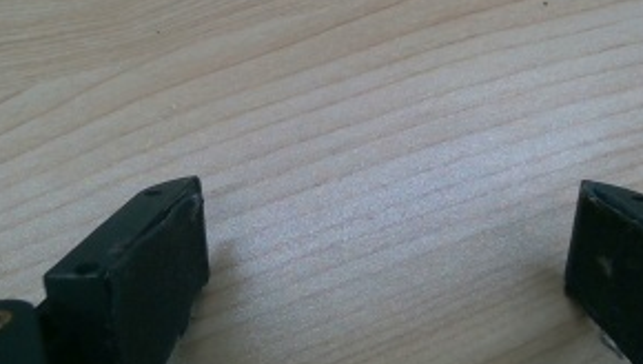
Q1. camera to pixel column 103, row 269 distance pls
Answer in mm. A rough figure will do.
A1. ~63 mm.

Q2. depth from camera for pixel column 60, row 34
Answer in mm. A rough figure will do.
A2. ~141 mm.

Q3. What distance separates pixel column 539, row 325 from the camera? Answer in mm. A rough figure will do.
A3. ~101 mm.

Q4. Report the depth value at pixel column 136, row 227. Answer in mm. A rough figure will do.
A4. ~73 mm.

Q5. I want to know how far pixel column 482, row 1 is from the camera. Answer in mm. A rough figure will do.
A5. ~142 mm.

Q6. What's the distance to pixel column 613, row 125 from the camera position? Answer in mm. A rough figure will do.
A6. ~121 mm.

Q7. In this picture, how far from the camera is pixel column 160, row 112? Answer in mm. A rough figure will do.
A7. ~127 mm.

